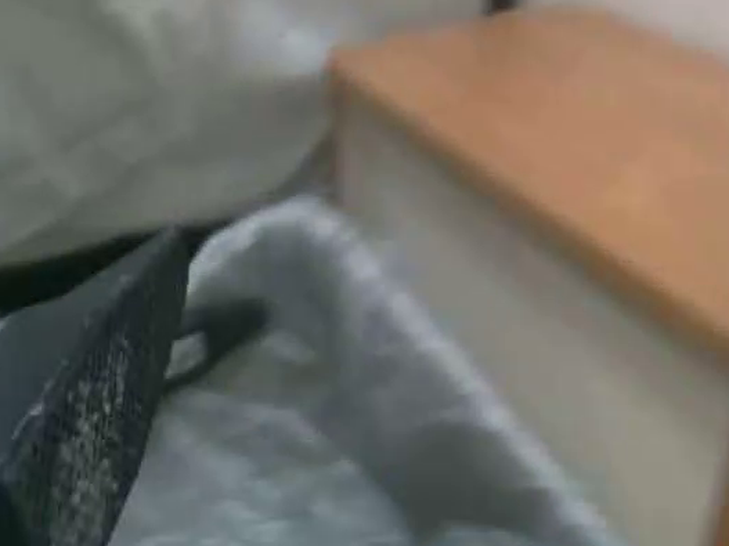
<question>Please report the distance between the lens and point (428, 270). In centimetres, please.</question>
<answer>52.3 centimetres</answer>
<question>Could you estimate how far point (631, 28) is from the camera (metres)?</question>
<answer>0.671 metres</answer>
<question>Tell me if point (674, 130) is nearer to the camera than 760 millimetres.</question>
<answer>yes</answer>
